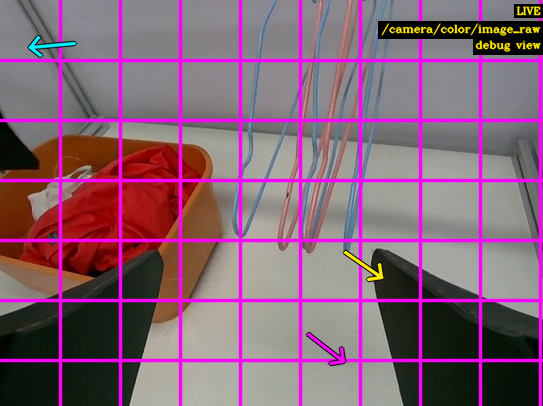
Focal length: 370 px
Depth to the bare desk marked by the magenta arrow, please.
19.7 inches
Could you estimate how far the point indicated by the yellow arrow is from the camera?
5.5 inches
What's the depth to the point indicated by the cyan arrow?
35.1 inches
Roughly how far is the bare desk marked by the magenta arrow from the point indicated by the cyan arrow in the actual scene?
39.1 inches
